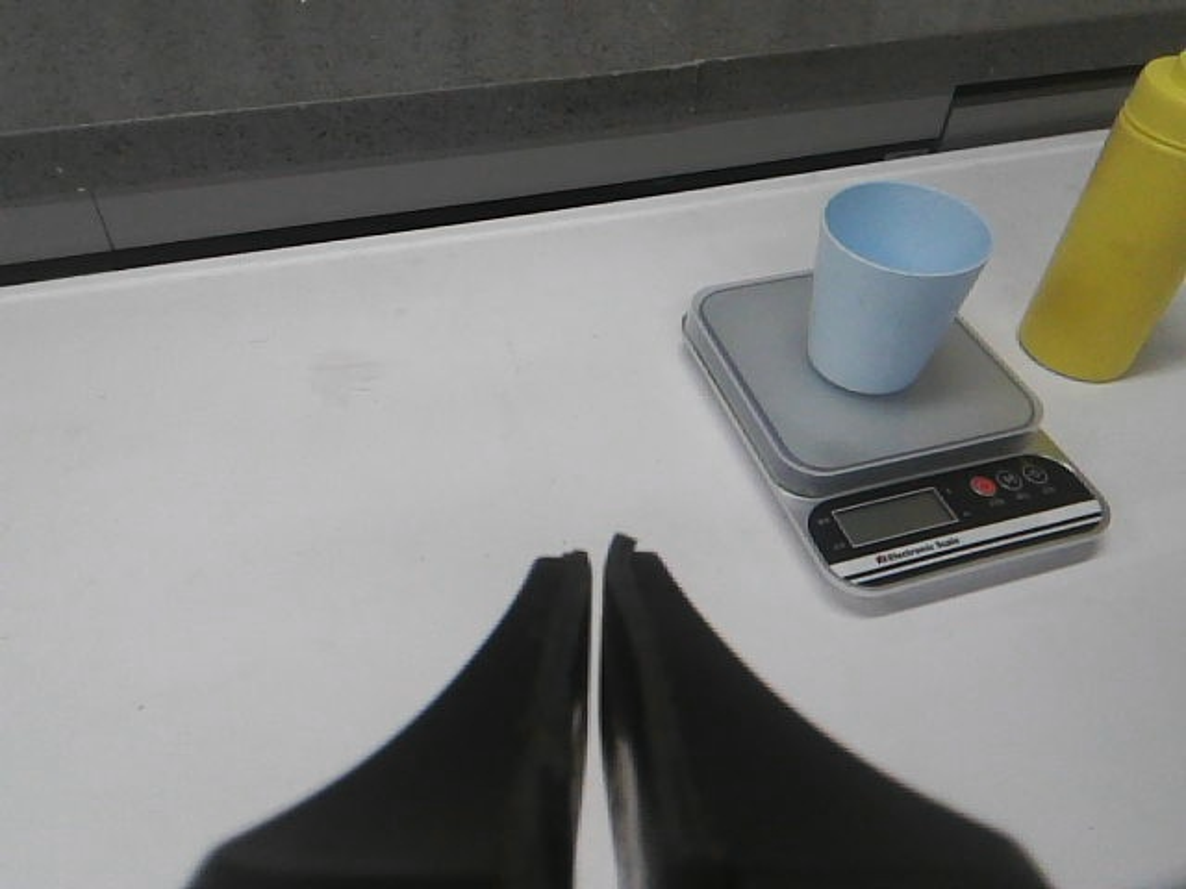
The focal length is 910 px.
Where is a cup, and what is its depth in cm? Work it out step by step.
Position in the image: (903, 250)
Edge pixels: (832, 382), (929, 188)
Apparent size = √((929 - 832)² + (382 - 188)²) = 217 px
Actual size ≈ 10.2 cm
Depth = focal length × actual size / apparent size = 910 × 10.2 / 217 = 42.8 cm
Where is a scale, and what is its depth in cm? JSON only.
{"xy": [923, 491], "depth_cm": 42.9}
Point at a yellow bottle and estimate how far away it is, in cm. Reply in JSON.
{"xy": [1118, 263], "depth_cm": 46.7}
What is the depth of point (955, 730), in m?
0.37
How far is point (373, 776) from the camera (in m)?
0.07
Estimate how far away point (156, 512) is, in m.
0.43
